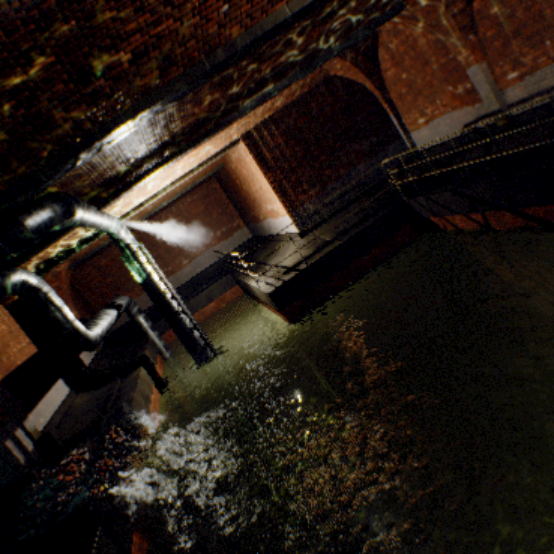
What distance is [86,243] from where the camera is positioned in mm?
15387

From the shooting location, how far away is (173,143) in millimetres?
10560

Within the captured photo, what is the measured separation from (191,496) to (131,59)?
10229mm

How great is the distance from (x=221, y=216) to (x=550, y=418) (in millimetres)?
18753

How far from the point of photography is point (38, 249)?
34.4 feet

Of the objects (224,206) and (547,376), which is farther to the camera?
(224,206)

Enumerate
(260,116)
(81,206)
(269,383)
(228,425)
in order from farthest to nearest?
(269,383)
(228,425)
(260,116)
(81,206)

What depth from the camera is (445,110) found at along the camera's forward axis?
14.8 m

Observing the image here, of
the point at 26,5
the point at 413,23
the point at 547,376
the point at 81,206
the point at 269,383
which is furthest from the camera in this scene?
the point at 269,383

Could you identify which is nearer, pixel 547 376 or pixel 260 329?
pixel 547 376

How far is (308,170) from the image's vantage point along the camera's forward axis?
54.8ft

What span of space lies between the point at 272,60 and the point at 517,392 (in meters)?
9.76

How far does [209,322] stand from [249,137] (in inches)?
424

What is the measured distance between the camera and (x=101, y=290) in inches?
983

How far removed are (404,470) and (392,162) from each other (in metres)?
10.2

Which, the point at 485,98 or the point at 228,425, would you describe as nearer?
the point at 485,98

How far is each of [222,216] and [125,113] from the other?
2017 centimetres

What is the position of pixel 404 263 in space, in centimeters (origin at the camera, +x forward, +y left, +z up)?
(1525, -388, 36)

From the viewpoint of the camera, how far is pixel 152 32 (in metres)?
5.09

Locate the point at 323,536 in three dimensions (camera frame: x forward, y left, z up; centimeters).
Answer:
(1144, -110, -635)

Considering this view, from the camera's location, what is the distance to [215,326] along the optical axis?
24154 millimetres

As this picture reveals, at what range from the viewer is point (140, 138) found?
930cm

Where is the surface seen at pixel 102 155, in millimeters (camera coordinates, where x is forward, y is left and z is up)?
(8724, 3218, 2201)
